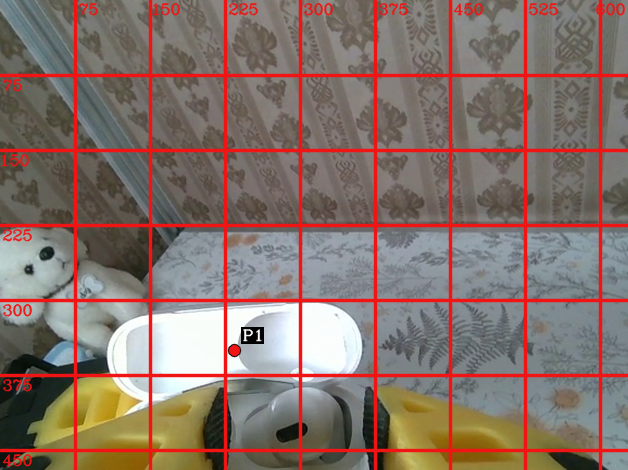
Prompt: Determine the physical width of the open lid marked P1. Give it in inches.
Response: 0.7 inches

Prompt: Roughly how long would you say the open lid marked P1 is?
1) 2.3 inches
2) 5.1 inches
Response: 1

